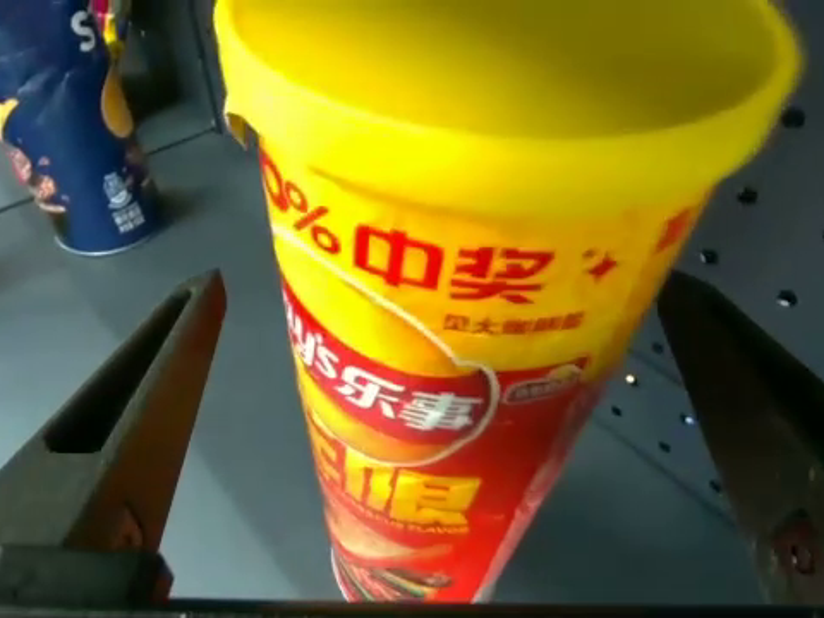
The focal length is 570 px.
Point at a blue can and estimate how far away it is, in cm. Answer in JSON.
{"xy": [28, 48], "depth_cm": 24.8}
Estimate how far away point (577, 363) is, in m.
0.07
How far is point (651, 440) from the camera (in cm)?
25.5
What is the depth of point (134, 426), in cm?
8.3
